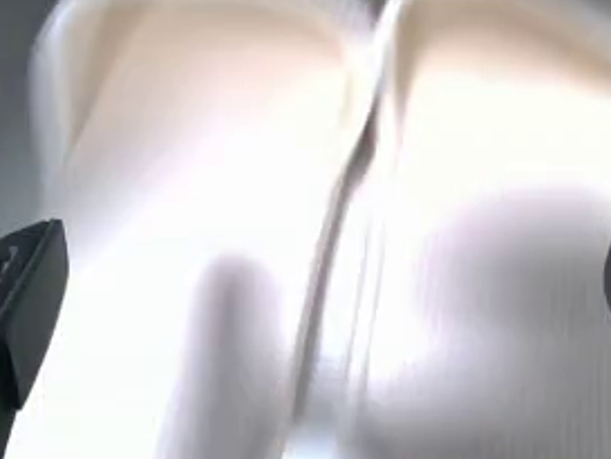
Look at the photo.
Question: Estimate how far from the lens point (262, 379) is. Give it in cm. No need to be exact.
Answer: 17 cm

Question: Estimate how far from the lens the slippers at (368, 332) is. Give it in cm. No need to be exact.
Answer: 18 cm

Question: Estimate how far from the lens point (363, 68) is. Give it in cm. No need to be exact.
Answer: 22 cm

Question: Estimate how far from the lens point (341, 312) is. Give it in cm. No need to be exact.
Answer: 18 cm

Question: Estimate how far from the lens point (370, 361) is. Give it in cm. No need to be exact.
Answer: 17 cm

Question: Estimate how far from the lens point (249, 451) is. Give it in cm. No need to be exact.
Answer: 17 cm

